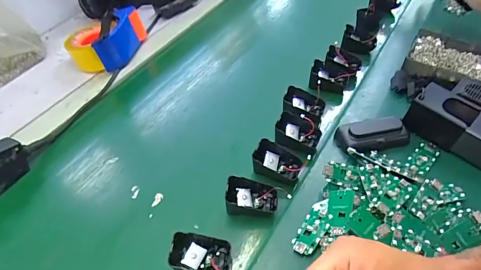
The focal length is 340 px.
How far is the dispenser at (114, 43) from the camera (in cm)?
66.6
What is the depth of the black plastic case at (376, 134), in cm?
51.1
